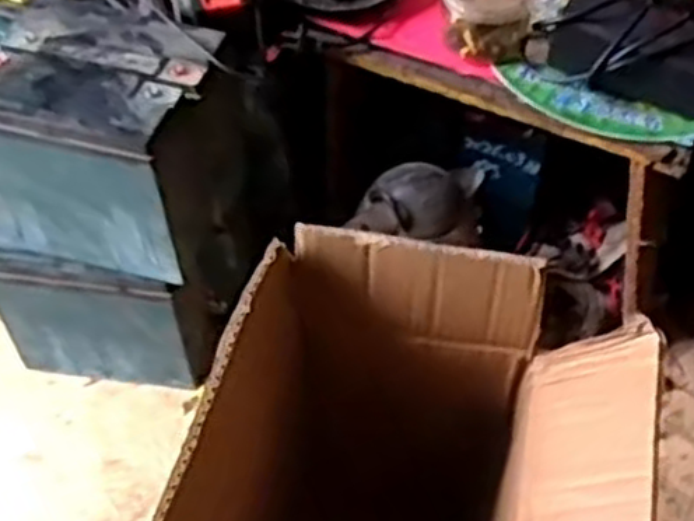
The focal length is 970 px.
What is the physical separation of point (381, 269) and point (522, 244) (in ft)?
1.521

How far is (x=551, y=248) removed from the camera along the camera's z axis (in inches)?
42.29

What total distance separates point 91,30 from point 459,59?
0.324 metres

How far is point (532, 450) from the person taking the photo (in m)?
0.617

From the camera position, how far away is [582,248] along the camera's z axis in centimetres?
105.3

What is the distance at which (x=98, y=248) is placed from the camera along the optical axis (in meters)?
0.898

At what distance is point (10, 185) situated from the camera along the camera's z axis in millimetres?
874

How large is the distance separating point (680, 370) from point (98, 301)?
1.982 ft

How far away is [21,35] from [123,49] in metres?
0.086

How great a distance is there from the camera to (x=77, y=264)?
91.5 cm

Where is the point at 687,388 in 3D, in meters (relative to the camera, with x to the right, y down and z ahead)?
(0.366, 0.138, 1.004)

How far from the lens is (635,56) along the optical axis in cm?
85.1

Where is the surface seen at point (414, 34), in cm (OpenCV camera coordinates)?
(6.7, -21.5, 93.5)

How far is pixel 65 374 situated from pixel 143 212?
28.9 cm

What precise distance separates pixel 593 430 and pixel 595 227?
52.8 cm

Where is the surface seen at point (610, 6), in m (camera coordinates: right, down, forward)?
(0.239, -0.230, 0.865)

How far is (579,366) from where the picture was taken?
0.627m

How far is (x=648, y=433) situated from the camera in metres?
0.562
